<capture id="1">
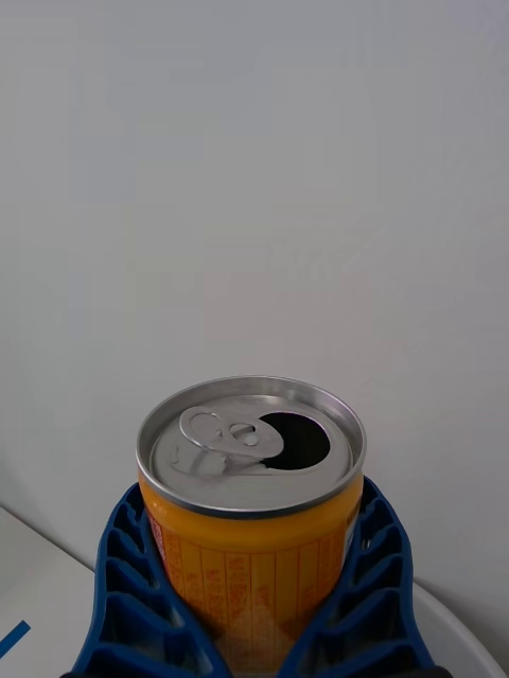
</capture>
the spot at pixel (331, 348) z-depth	0.19 metres
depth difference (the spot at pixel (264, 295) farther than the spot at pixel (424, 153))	0.06 metres
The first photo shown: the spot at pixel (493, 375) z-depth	0.16 metres
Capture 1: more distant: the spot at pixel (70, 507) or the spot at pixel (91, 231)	the spot at pixel (70, 507)
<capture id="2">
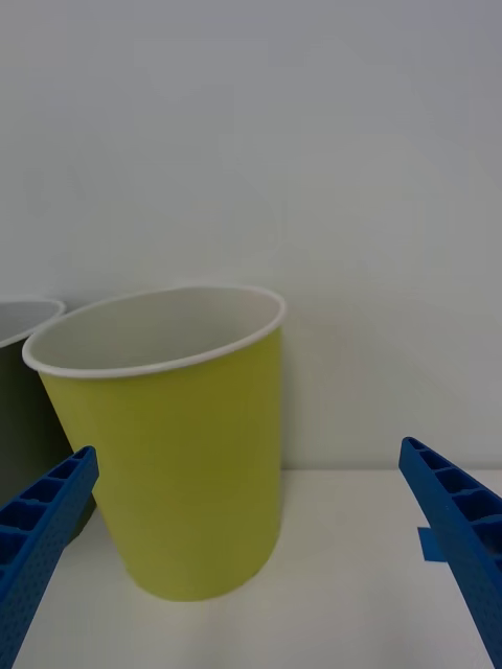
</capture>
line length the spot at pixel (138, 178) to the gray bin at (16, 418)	0.25 metres
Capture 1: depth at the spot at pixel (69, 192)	0.24 metres
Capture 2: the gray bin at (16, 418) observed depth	0.34 metres
